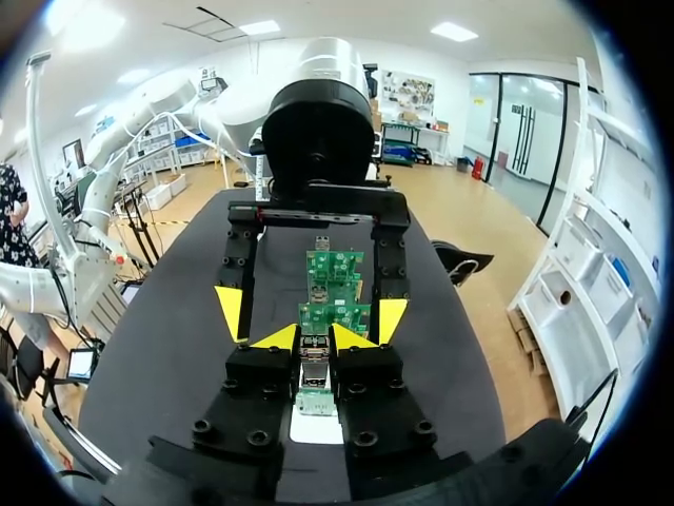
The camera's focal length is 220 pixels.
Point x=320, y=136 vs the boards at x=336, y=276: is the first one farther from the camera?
Nope
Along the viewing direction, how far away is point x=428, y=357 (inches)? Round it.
11 in
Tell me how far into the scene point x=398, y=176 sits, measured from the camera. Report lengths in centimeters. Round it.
316 cm
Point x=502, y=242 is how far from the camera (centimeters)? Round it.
182 cm
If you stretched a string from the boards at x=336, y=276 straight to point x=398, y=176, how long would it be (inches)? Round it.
130 in
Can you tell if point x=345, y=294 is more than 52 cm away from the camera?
Nope
